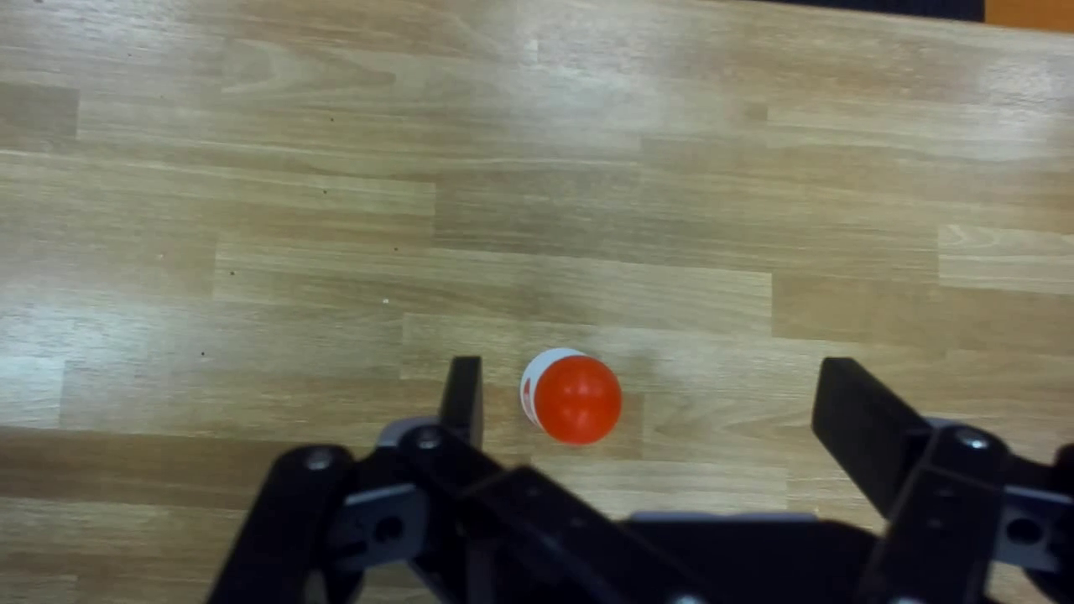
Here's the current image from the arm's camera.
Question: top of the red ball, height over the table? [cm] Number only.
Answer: 7

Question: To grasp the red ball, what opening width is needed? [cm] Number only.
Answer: 3

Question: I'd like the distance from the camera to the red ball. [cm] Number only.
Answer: 18

